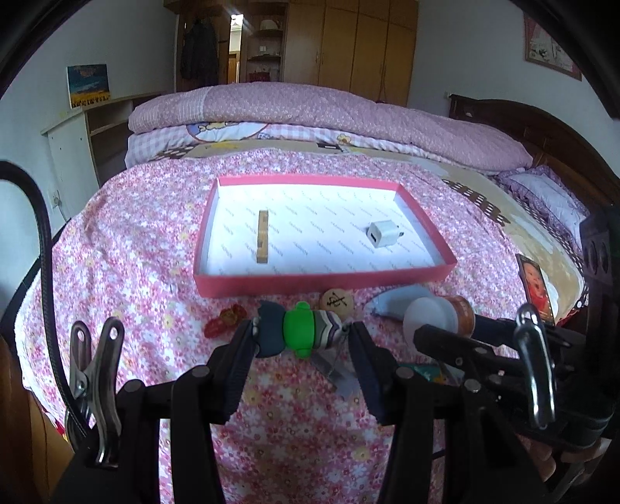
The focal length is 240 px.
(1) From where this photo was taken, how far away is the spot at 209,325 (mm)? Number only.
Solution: 189
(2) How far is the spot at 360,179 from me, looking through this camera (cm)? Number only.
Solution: 33.1
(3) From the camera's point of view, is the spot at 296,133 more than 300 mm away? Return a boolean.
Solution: True
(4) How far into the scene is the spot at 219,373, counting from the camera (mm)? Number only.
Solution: 76
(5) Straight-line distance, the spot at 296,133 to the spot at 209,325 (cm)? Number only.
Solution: 71.1
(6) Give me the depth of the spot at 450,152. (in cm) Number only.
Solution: 77.8
